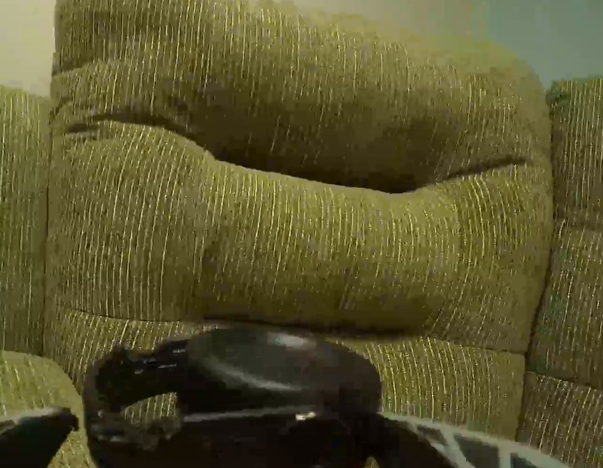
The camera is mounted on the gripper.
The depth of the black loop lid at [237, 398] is 3 in.
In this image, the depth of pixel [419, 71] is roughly 25 in.
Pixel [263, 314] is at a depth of 22 in.
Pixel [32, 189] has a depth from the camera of 22 in.
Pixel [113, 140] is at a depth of 20 in.
